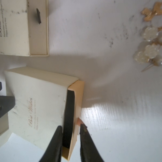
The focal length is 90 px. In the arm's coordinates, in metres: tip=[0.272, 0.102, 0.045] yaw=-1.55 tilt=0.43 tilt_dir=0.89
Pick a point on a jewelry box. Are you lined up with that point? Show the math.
Jewelry box: at (36, 101)
Going straight down, the gripper lands at: (70, 127)
Gap right in the picture ~ -0.043 m
Gap up in the picture ~ 0.024 m
Picture right, in the arm's axes = (cos(yaw), sin(yaw)) = (cos(-1.55), sin(-1.55)) = (0.021, -1.000)
Picture up, in the arm's axes = (-sin(yaw), cos(yaw)) = (1.000, 0.021)
Move = gap right * picture right + gap up * picture up = -0.043 * (0.021, -1.000) + 0.024 * (1.000, 0.021) = (0.023, 0.044) m
New position = tip + move = (0.272, 0.102) + (0.023, 0.044) = (0.295, 0.146) m
Length of the move = sqrt(0.023**2 + 0.044**2) = 0.050 m
Lined up (within 0.02 m)? 0.050 >= 0.02, so no
